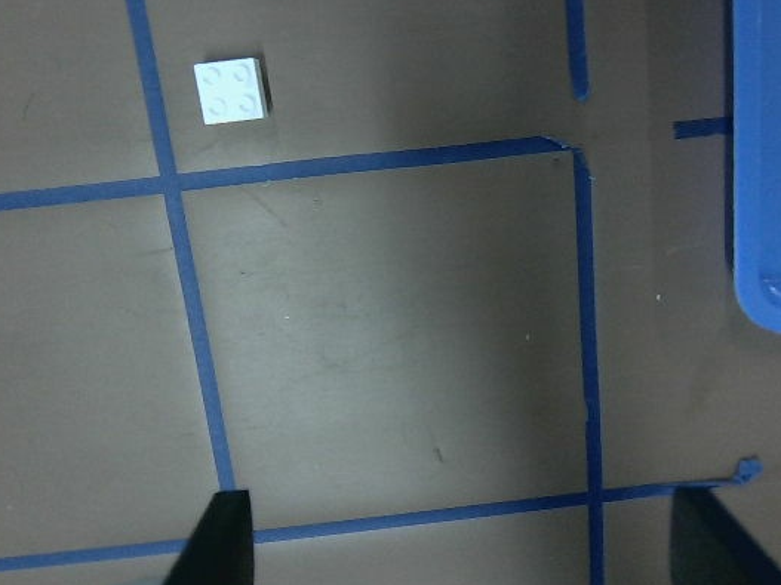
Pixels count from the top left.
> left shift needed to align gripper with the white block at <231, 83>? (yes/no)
yes
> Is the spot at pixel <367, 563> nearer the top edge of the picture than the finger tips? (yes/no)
no
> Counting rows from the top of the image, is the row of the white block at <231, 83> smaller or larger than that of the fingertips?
smaller
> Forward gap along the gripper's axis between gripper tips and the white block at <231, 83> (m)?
0.222 m
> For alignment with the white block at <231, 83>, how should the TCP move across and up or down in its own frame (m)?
0.110 m to the left / 0.122 m up
